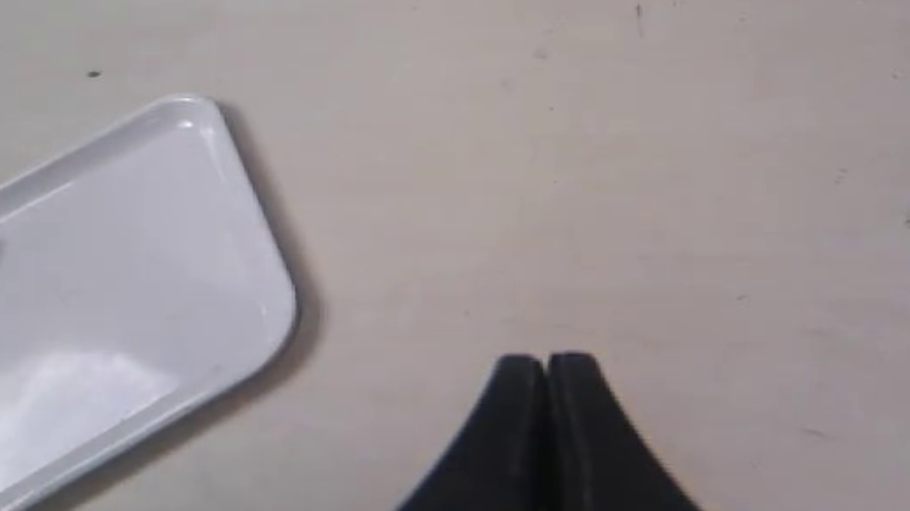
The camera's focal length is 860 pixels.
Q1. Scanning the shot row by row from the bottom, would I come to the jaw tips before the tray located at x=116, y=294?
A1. Yes

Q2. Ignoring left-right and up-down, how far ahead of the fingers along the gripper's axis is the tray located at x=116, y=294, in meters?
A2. 0.302 meters

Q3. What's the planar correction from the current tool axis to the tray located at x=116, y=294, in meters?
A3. Left 0.219 meters and down 0.136 meters

